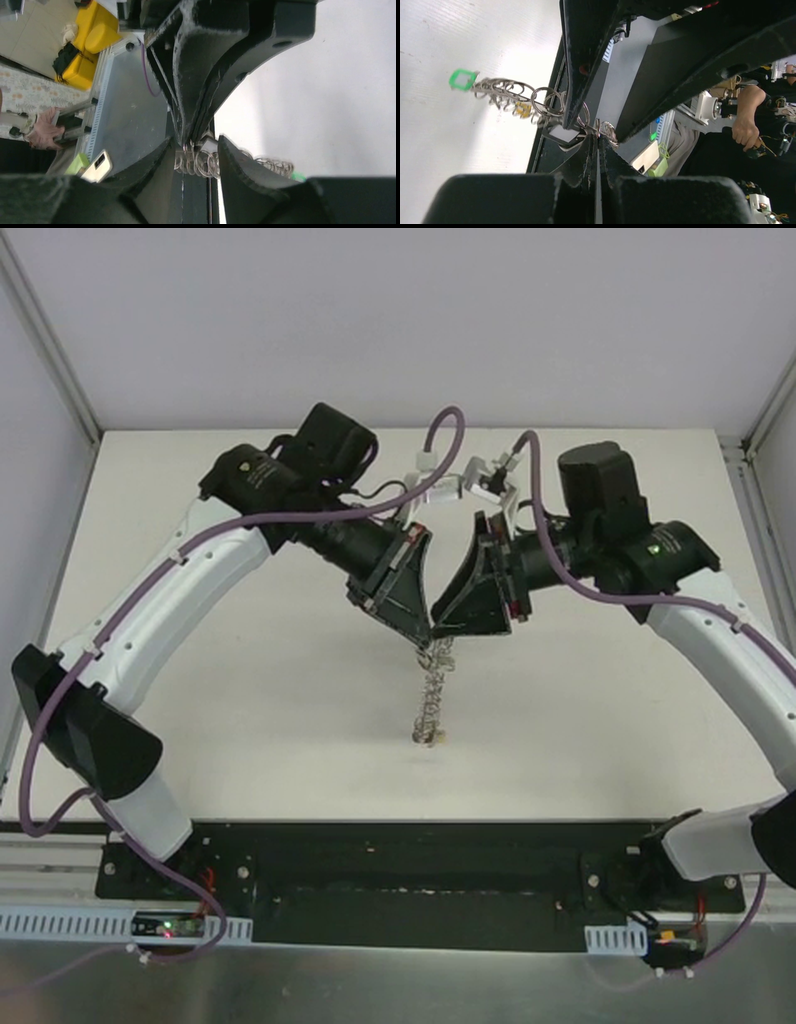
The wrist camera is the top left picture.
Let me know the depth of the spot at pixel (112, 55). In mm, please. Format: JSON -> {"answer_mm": 914}
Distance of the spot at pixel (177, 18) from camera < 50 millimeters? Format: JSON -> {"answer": false}
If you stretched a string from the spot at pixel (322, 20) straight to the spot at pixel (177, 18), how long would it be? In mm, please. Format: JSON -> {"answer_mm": 502}
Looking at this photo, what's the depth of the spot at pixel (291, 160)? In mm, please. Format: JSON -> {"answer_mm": 378}
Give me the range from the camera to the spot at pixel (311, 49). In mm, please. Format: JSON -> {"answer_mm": 441}
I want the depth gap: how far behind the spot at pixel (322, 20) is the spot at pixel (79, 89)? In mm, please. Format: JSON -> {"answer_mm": 1907}
